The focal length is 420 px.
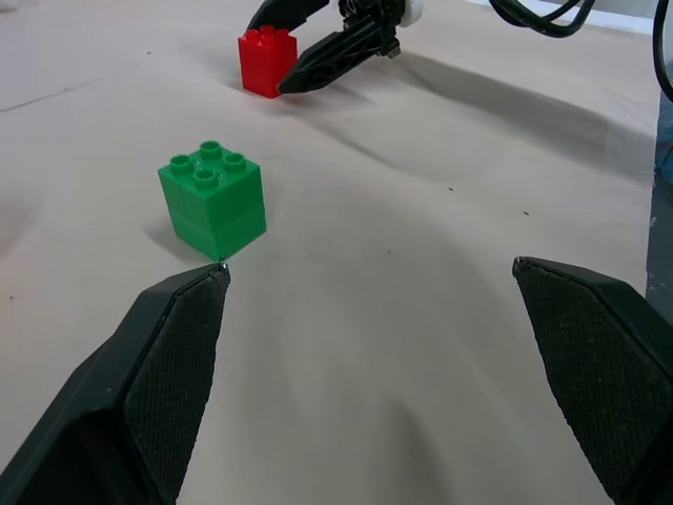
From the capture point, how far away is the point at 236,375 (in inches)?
5.69

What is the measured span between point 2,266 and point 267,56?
20.2cm

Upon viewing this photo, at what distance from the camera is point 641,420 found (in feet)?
0.201

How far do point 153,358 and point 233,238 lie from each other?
125 millimetres

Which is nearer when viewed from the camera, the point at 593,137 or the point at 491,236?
the point at 491,236

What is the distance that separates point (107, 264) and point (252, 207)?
69 millimetres

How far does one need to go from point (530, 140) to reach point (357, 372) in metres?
0.220

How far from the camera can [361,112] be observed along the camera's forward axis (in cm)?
29.7

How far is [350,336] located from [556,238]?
0.123 m

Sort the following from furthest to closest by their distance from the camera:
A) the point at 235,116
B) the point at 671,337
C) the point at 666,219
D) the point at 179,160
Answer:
the point at 235,116 → the point at 666,219 → the point at 179,160 → the point at 671,337

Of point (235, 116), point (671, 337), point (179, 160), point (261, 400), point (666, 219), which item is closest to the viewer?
point (671, 337)

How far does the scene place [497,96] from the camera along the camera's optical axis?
1.086 ft

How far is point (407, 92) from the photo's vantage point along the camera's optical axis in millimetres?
327

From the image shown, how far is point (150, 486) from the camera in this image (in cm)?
6.3

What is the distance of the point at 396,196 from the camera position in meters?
0.228

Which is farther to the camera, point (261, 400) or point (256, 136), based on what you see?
point (256, 136)

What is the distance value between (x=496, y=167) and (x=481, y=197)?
0.036m

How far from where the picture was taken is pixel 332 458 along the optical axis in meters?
0.126

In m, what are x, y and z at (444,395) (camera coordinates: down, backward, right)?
(0.049, -0.142, 0.037)

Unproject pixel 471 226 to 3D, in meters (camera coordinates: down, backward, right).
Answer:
(-0.014, -0.211, 0.069)

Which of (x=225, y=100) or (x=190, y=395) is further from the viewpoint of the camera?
(x=225, y=100)

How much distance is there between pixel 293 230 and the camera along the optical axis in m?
0.204

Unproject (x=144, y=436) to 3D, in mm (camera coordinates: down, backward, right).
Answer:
(27, -61, -28)
